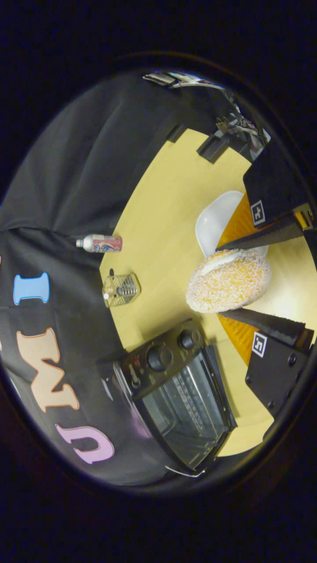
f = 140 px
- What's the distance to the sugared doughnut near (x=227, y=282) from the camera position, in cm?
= 10.3
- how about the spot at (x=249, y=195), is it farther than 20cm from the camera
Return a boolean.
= false
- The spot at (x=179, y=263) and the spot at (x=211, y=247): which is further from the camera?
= spot at (x=179, y=263)
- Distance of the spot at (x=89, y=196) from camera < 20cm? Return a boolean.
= false
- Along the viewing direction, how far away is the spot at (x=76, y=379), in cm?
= 36.8
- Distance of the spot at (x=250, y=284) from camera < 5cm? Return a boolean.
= false
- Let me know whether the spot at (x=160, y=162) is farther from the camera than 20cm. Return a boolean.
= true
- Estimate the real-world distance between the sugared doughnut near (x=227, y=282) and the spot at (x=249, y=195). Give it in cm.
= 6.8
